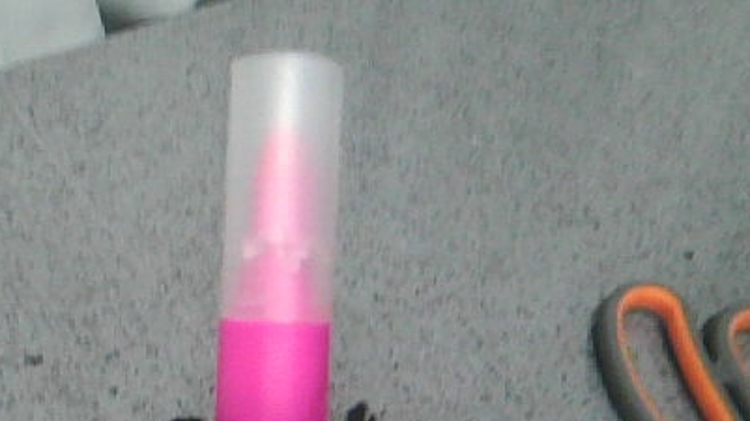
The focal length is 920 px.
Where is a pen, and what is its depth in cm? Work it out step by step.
Location: (283, 115)
Edges: (217, 383), (326, 388)
Span in the image = √((326 − 217)² + (388 − 383)²) = 109 px
Physical span ≈ 1.3 cm
Distance from the camera = focal length × physical span ÷ span in the image = 920 × 1.3 ÷ 109 = 11.0 cm
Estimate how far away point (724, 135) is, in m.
0.409
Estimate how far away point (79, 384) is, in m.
0.300
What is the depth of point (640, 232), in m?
0.364
